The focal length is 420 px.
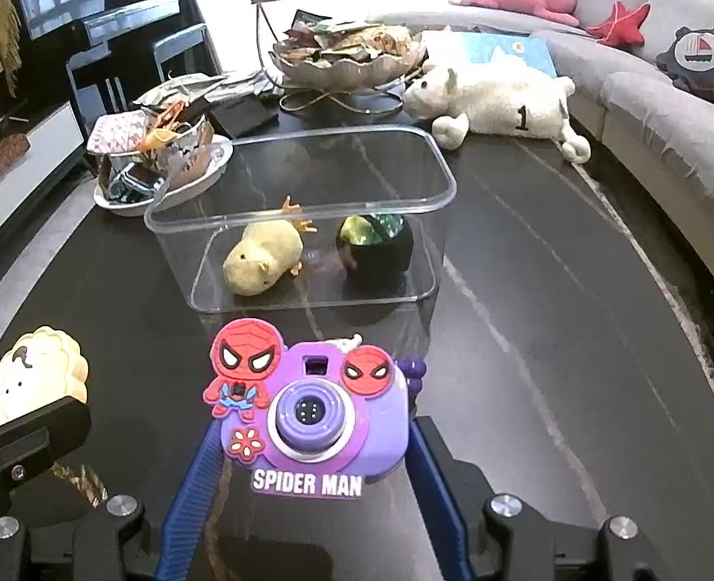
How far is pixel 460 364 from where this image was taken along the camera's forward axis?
0.295m

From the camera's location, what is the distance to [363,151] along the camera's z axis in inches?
15.52

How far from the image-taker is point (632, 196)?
1179 mm

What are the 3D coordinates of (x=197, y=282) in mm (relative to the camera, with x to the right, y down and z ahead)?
(-131, -8, 325)

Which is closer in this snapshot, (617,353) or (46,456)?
(46,456)

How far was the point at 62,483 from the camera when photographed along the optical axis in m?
0.224

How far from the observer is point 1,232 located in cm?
104.2

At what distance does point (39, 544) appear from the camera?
0.176ft

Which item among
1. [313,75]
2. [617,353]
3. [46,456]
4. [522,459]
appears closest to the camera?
[46,456]

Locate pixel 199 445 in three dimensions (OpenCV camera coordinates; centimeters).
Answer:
(-4.0, 4.0, 9.6)

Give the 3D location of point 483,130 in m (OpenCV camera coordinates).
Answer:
(0.197, -0.244, 0.587)

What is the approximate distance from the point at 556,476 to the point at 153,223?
1.080ft

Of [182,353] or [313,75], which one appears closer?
[182,353]

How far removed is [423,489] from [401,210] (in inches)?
7.99

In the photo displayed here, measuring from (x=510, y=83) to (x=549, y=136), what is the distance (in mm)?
102

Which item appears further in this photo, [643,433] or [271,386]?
[643,433]

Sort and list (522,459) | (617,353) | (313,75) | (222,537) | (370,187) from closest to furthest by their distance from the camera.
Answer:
1. (222,537)
2. (522,459)
3. (617,353)
4. (370,187)
5. (313,75)

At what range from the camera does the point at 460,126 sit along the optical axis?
0.521 metres

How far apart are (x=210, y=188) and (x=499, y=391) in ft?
1.085

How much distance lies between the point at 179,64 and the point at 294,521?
9.721ft

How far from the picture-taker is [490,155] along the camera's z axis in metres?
0.541

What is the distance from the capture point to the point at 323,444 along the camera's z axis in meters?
0.105

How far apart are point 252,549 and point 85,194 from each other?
179.2 centimetres
